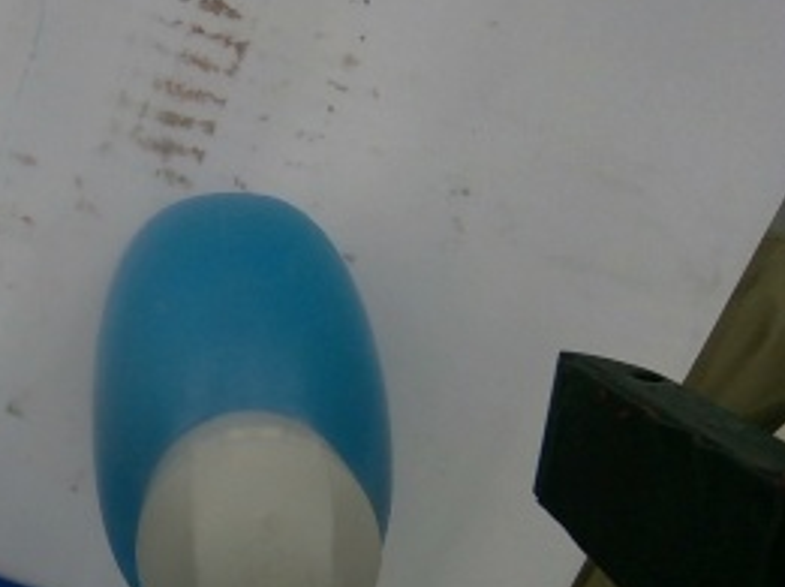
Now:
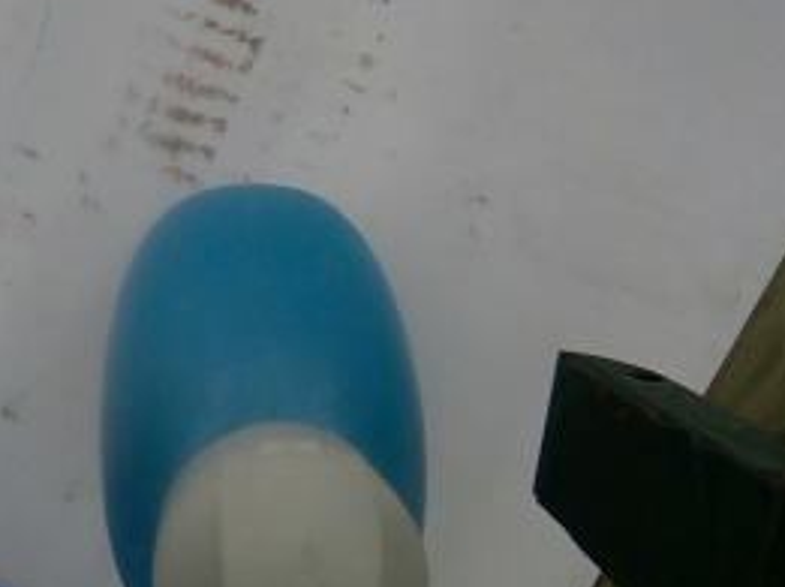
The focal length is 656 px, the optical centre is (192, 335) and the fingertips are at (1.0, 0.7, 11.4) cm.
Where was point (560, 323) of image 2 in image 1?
[546, 311]
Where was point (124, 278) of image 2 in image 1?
[113, 279]
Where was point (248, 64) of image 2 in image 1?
[234, 68]
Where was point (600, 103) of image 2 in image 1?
[579, 95]
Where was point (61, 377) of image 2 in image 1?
[63, 375]
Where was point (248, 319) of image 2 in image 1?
[226, 320]
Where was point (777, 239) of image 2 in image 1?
[757, 220]
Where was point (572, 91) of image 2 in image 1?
[552, 84]
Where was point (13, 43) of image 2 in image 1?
[8, 54]
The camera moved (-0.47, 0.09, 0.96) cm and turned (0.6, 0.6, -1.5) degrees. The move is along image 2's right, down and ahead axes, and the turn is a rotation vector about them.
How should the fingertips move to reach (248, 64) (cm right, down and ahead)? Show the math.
In image 1: (234, 68)
Lens distortion: small
With the camera's turn undone = (234, 68) rotated by (-0.6, -0.6, 1.5) degrees = (234, 77)
Parallax in x = 234 - 248 = -14 px
Pixels from centre = 234 - 192 = 42 px
Depth = (focal length * move right - pixels from centre * move ahead) / parallax = (656 * (-0.47) - 42 * 0.96) / (-14) = (-308.32 - 40.32) / (-14) = -348.64 / (-14) = 24.9 cm
Right of the camera = (x - centre x) * depth / focal length = (248 - 192) * 24.9 / 656 = 2.1 cm
Down from the camera = (y - centre y) * depth / focal length = (64 - 335) * 24.9 / 656 = -10.3 cm
From the fingertips = (right, down, depth) - fingertips = (2.1, -10.3, 24.9) - (1.0, 0.7, 11.4) = (1.1, -11.0, 13.5) cm
Between the fingers? no
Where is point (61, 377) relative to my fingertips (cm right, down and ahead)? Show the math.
In image 1: (63, 375)
Lens distortion: small
With the camera's turn undone = (63, 375) rotated by (-0.6, -0.6, 1.5) degrees = (55, 379)
Parallax in x = 55 - 61 = -6 px, too small to triangulate
Estimated depth ~ 26.3 cm
Right of the camera = (x - centre x) * depth / focal length = (61 - 192) * 26.3 / 656 = -5.3 cm
Down from the camera = (y - centre y) * depth / focal length = (377 - 335) * 26.3 / 656 = 1.7 cm
From the fingertips = (right, down, depth) - fingertips = (-5.3, 1.7, 26.3) - (1.0, 0.7, 11.4) = (-6.3, 1.0, 14.9) cm
Between the fingers? no
